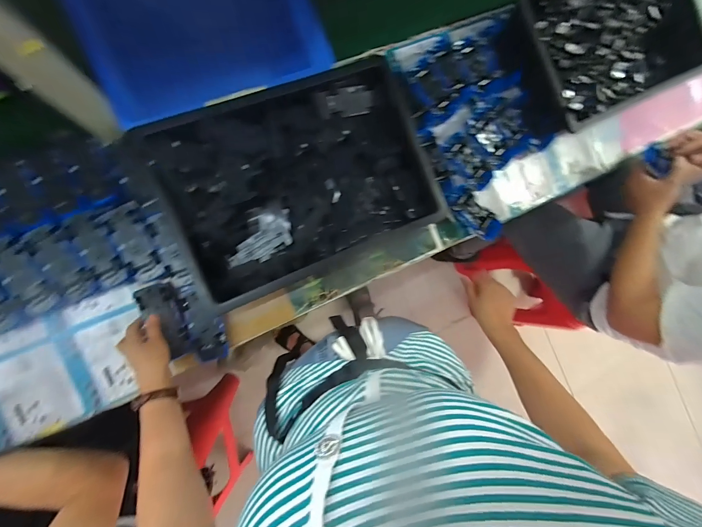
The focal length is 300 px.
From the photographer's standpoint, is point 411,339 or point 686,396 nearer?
point 411,339

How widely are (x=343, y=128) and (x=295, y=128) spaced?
0.09 metres

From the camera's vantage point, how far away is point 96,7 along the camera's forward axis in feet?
1.73

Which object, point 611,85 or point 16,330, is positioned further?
point 611,85

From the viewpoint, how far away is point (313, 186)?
55.4 centimetres

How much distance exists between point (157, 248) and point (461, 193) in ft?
1.92

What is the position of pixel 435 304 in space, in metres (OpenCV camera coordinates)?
(0.383, 0.184, 1.378)

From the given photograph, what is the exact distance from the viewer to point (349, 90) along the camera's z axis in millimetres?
554

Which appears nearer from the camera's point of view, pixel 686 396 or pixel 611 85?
pixel 611 85

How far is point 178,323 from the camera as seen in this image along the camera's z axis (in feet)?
1.72

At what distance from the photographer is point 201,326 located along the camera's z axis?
0.53 m

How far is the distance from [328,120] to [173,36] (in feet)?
1.29

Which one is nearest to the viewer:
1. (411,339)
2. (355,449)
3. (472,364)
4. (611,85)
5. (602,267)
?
(355,449)

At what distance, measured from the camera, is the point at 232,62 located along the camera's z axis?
714 millimetres

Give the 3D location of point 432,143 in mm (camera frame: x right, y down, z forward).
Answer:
(169, -246, 628)

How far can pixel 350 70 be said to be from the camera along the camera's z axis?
1.802 feet

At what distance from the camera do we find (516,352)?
1.581 ft

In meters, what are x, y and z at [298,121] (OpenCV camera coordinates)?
(-0.093, -0.248, 0.534)

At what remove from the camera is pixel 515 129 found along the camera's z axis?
0.65 m

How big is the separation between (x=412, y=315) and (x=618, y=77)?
3.254 ft

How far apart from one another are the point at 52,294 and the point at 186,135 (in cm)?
33.8

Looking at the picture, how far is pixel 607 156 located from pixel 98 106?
1.03 meters

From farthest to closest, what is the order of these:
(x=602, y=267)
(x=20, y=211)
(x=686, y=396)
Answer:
(x=686, y=396)
(x=602, y=267)
(x=20, y=211)
